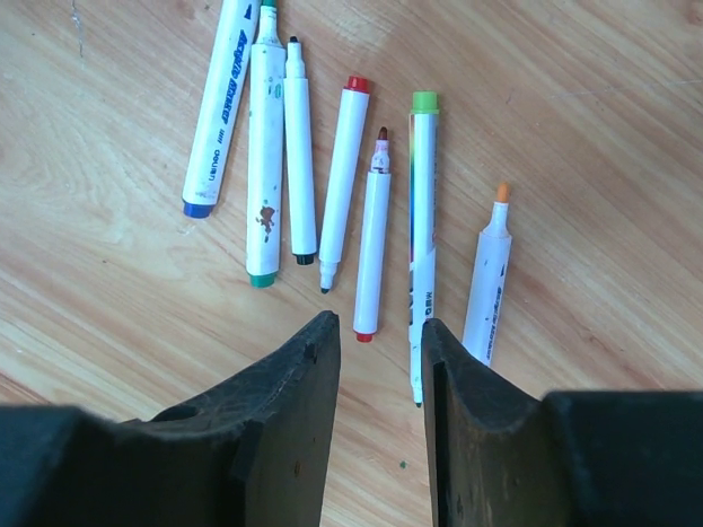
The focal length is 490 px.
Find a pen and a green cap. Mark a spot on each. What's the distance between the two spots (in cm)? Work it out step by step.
Pen: at (377, 177), depth: about 18.5 cm
Green cap: at (424, 98), depth: about 17.4 cm
Offset in the image plane: about 3.2 cm
Depth offset = 18.5 - 17.4 = 1.1 cm
Straight-line distance = sqrt(offset in the image plane^2 + depth offset^2) = sqrt(3.2^2 + 1.1^2) = 3.4 cm
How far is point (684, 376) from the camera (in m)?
0.210
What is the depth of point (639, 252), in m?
0.195
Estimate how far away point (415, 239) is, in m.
0.189
